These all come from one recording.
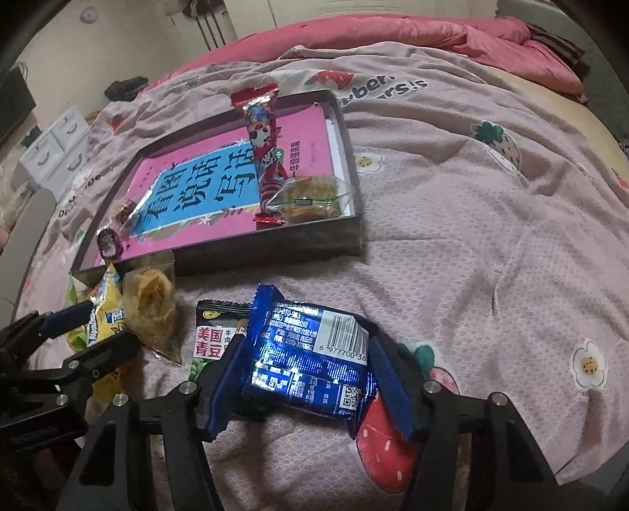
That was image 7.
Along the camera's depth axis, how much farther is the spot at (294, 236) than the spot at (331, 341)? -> 37 mm
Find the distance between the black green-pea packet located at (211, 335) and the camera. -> 122 mm
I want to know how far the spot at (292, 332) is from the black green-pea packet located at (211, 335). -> 50 mm
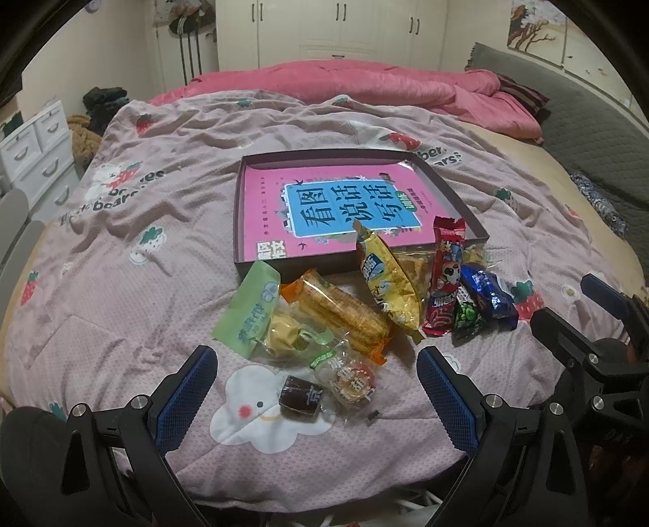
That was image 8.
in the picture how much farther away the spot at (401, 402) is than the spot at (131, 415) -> 127 mm
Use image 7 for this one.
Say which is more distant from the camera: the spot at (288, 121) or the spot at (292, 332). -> the spot at (288, 121)
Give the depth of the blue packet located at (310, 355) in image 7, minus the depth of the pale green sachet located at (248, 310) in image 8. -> -103 mm
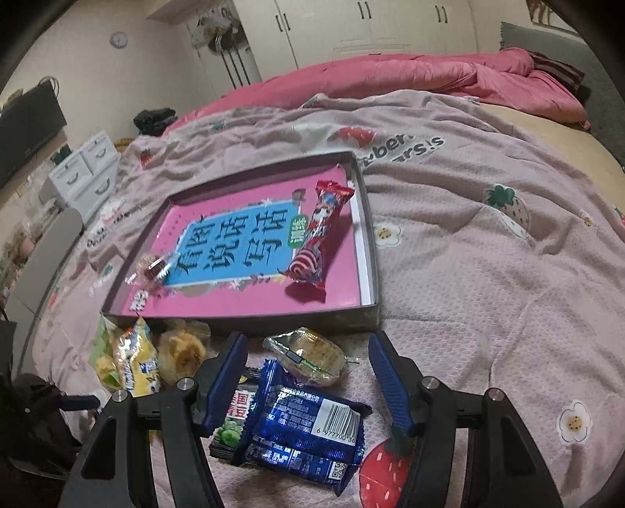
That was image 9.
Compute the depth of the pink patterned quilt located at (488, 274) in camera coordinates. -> 152 mm
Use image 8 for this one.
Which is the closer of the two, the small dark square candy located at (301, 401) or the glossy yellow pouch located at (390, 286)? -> the small dark square candy
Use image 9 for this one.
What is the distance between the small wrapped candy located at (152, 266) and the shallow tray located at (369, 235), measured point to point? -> 235 mm
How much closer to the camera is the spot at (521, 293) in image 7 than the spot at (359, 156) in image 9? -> 202 mm
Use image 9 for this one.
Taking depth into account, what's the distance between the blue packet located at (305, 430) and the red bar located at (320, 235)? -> 141 mm
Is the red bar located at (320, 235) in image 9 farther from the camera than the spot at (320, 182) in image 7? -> yep
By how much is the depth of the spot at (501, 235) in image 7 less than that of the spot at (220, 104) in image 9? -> 522 mm
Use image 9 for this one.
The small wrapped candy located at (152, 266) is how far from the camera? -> 234 mm
